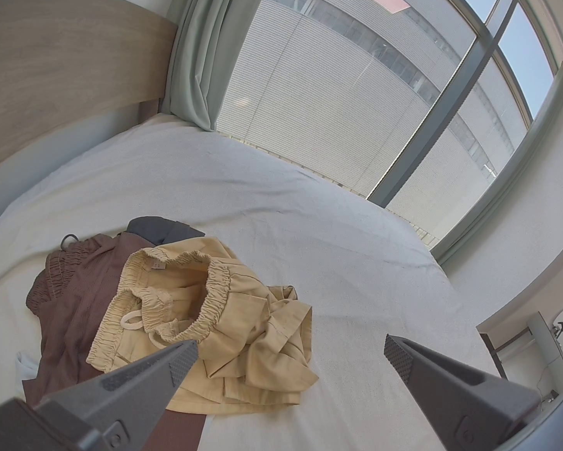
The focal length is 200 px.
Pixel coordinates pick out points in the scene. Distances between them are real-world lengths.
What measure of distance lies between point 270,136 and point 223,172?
25.35 inches

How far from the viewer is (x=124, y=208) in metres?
0.39

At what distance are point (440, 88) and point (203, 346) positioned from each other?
1869mm

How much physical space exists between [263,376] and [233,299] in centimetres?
13.1

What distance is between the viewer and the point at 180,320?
8.86 inches

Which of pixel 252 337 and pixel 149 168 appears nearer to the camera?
pixel 252 337

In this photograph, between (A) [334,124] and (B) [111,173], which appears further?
(A) [334,124]

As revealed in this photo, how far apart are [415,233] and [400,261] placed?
0.77 metres

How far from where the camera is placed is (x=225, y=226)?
1.664 feet

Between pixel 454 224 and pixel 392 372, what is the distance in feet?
6.67

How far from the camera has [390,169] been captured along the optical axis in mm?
1414

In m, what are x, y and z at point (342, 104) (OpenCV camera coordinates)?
(0.380, -0.771, 1.140)

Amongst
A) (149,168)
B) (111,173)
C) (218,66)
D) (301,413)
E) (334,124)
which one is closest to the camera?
(301,413)

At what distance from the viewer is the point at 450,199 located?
4.921 feet

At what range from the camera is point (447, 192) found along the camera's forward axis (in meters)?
1.46

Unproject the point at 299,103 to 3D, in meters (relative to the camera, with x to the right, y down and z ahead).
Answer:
(0.103, -0.742, 1.126)

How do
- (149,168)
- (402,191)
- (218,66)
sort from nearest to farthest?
(149,168)
(218,66)
(402,191)

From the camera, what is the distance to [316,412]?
0.26m

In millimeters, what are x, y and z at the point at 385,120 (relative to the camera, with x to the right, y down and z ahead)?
(706, -733, 1206)

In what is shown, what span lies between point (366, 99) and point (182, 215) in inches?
51.07

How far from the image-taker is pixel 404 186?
4.620ft

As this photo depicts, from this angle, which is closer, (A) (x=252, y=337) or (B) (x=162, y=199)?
(A) (x=252, y=337)

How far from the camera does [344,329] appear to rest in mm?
421
